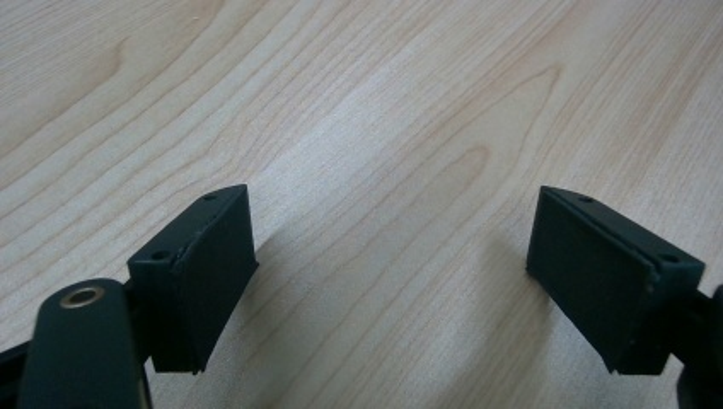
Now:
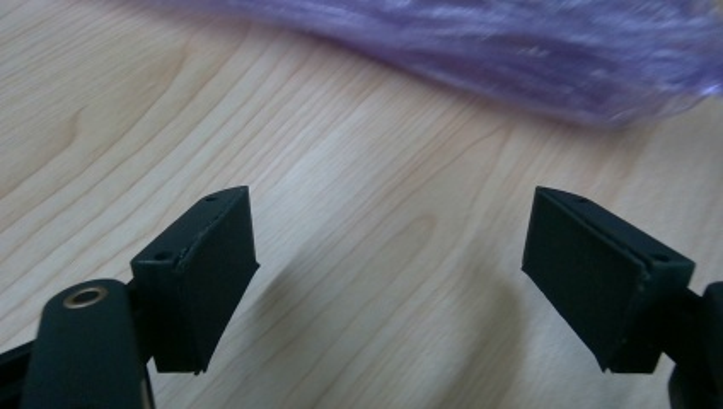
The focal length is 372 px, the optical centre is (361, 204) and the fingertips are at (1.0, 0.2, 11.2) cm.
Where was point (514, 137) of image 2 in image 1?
[564, 76]
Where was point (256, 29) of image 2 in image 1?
out of view
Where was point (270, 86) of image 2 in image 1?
[316, 23]
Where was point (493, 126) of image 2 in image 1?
[542, 67]
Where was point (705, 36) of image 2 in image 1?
out of view
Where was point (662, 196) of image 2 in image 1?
[713, 135]
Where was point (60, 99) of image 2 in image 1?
[102, 30]
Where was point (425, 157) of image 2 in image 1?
[478, 92]
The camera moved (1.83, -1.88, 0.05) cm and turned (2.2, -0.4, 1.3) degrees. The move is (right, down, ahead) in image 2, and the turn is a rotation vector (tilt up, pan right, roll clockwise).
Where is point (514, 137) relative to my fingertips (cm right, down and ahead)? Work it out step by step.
In image 1: (564, 76)
Lens distortion: small
Without the rotation = (564, 76) rotated by (-2.2, 0.4, -1.3) degrees = (562, 87)
Disparity in y = 87 - 137 = -50 px
Pixels from centre = 87 - 204 = -117 px
Depth = (focal length * move down - pixels from centre * move ahead) / disparity = (372 * (-1.88) - (-117) * 0.05) / (-50) = (-699.36 - (-5.85)) / (-50) = -693.51 / (-50) = 13.9 cm
Right of the camera = (x - centre x) * depth / focal length = (514 - 361) * 13.9 / 372 = 5.7 cm
Down from the camera = (y - centre y) * depth / focal length = (137 - 204) * 13.9 / 372 = -2.5 cm
Offset = (right, down, depth) - fingertips = (5.7, -2.5, 13.9) - (1.0, 0.2, 11.2) = (4.7, -2.7, 2.7) cm
Between the fingers? no
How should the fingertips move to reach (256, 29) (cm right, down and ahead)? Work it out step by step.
In image 1: out of view, so can't triangulate
Estimated depth ~ 16.6 cm
Right of the camera = (x - centre x) * depth / focal length = (256 - 361) * 16.6 / 372 = -4.7 cm
Down from the camera = (y - centre y) * depth / focal length = (29 - 204) * 16.6 / 372 = -7.8 cm
Offset = (right, down, depth) - fingertips = (-4.7, -7.8, 16.6) - (1.0, 0.2, 11.2) = (-5.7, -8.0, 5.4) cm
Between the fingers? no
